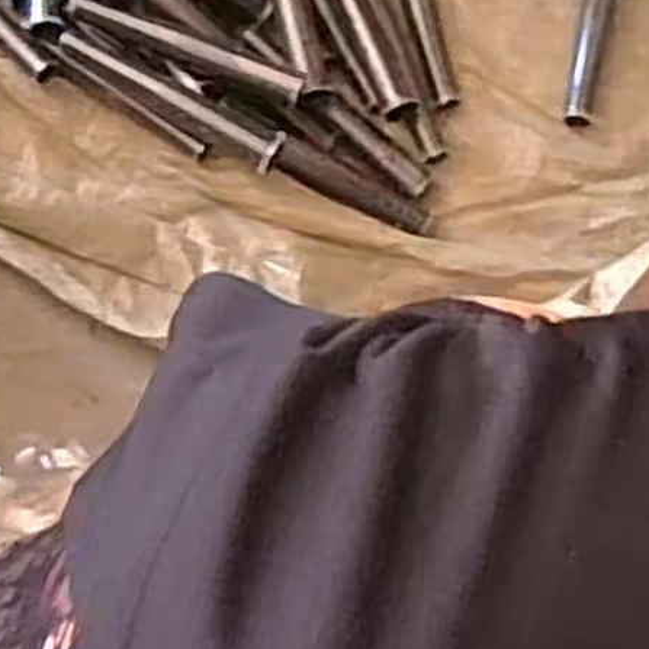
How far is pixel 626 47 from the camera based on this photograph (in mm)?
742

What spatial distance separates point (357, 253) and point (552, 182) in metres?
0.135

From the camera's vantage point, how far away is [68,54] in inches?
26.27

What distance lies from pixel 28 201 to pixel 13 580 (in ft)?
1.397

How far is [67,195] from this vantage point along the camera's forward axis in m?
0.655

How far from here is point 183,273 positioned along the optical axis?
26.74 inches

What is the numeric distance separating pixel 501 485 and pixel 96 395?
0.473 metres

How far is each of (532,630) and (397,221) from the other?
49.4 cm

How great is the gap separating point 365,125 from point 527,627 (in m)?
0.528

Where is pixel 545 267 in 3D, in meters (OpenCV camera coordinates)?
(0.130, -0.035, 0.684)

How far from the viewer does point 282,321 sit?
0.864 ft

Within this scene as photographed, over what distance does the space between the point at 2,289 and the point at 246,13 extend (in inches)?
9.17

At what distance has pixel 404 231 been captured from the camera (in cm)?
67.8

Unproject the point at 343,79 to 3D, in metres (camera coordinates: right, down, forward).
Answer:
(0.012, -0.158, 0.710)

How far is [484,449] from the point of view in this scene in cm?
20.8

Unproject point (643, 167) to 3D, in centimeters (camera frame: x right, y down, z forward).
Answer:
(20.0, -10.0, 72.0)

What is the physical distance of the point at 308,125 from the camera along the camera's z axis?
0.691 metres

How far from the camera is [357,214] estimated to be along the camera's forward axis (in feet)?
2.216
